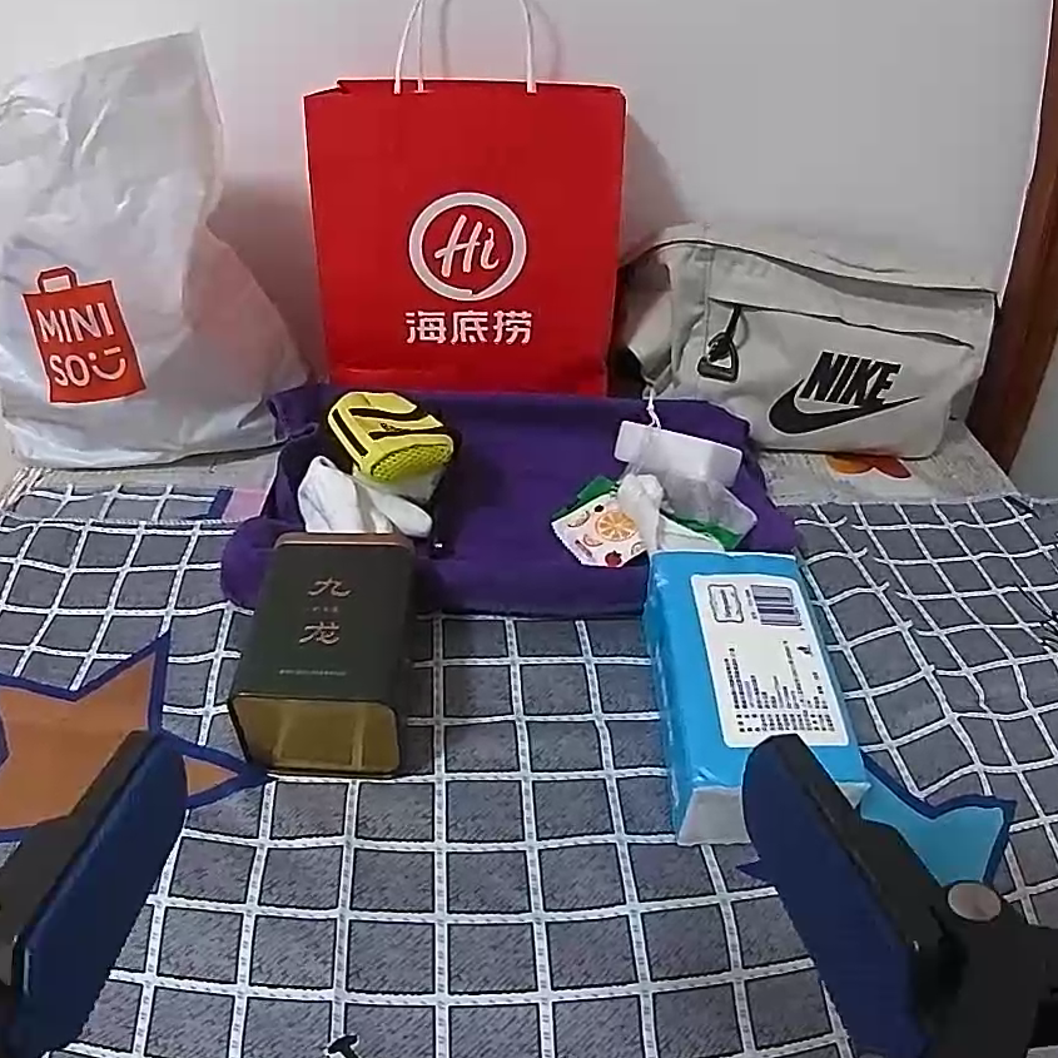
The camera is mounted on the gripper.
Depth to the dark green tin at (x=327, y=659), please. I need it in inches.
13.8
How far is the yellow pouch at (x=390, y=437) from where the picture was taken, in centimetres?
48.6
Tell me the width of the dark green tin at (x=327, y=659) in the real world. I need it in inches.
3.1
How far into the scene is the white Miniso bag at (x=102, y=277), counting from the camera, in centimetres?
45.0
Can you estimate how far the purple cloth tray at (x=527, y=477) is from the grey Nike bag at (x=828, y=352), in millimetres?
268
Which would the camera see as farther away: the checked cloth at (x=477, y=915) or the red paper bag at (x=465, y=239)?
red paper bag
